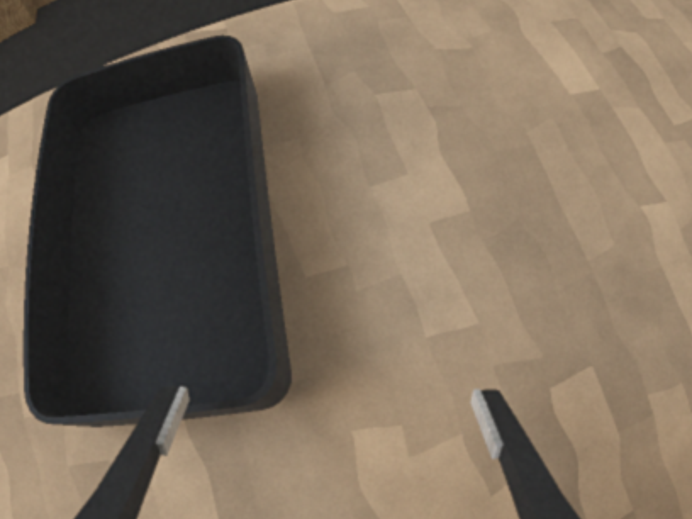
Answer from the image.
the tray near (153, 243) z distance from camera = 18.6 cm
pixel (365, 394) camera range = 16.7 cm
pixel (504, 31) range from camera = 22.5 cm
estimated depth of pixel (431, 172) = 19.6 cm
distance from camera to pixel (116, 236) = 18.8 cm
